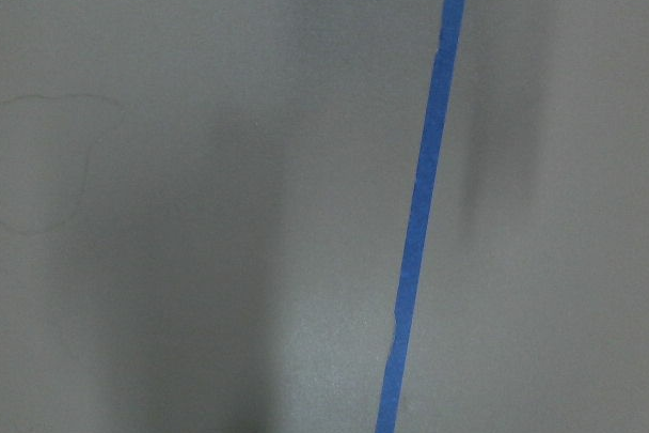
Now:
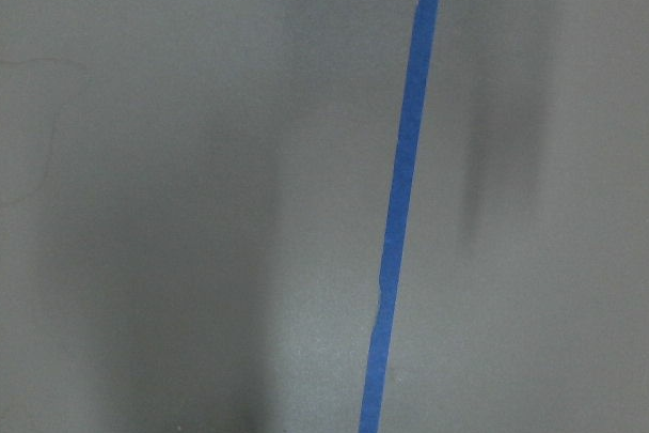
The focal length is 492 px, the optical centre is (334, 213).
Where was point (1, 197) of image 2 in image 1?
[34, 224]
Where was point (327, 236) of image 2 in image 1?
[345, 268]
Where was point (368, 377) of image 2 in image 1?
[382, 406]
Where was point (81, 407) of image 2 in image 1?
[102, 429]
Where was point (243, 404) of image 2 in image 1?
[260, 429]
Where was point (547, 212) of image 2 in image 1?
[557, 249]
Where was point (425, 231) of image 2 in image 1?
[439, 265]
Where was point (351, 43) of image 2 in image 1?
[373, 85]
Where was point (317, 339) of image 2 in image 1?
[333, 367]
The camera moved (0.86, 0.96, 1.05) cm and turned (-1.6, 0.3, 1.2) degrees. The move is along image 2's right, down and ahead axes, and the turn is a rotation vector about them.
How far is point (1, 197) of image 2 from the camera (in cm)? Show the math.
Same point in image 1: (34, 224)
Lens distortion: small
Without the rotation = (34, 224) rotated by (1.6, -0.3, -1.2) degrees = (31, 217)
Disparity in x = 31 - 1 = 30 px
Pixels from centre = 31 - 334 = -303 px
Depth = (focal length · move right - pixels from centre · move ahead) / disparity = (492 · 0.86 - (-303) · 1.05) / 30 = (423.12 - (-318.15)) / 30 = 741.27 / 30 = 24.7 cm
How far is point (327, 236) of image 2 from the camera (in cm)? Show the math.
Same point in image 1: (345, 268)
Lens distortion: small
Without the rotation = (345, 268) rotated by (1.6, -0.3, -1.2) degrees = (343, 254)
Disparity in y = 254 - 236 = 18 px
Pixels from centre = 254 - 213 = 41 px
Depth = (focal length · move down - pixels from centre · move ahead) / disparity = (492 · 0.96 - 41 · 1.05) / 18 = (472.32 - 43.05) / 18 = 429.27 / 18 = 23.8 cm
